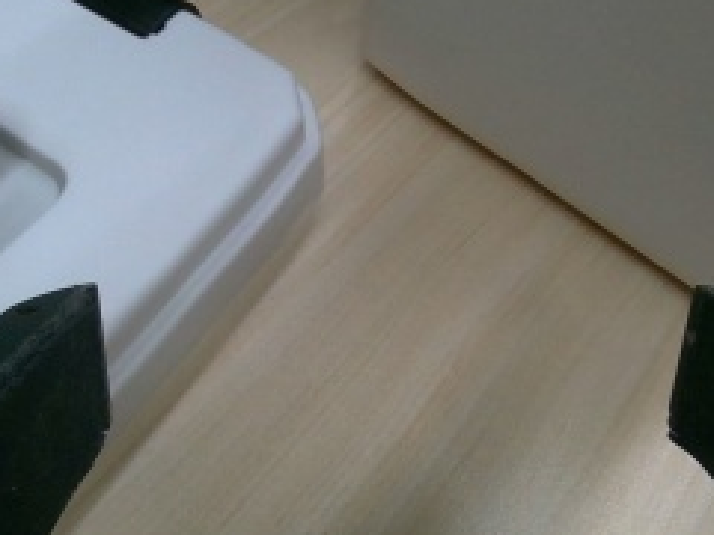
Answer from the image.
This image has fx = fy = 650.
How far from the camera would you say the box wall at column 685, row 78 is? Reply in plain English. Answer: The box wall at column 685, row 78 lies at roughly 14.3 cm from the camera.
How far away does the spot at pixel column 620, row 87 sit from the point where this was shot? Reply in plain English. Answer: The distance from the camera to the spot at pixel column 620, row 87 is 15.5 cm.
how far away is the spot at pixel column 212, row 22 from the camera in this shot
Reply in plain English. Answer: The distance between the lens and the spot at pixel column 212, row 22 is 22.3 cm.
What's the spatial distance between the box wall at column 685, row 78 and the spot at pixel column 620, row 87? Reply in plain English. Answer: Measured in 3D, the distance from the box wall at column 685, row 78 to the spot at pixel column 620, row 87 is 1.5 cm.
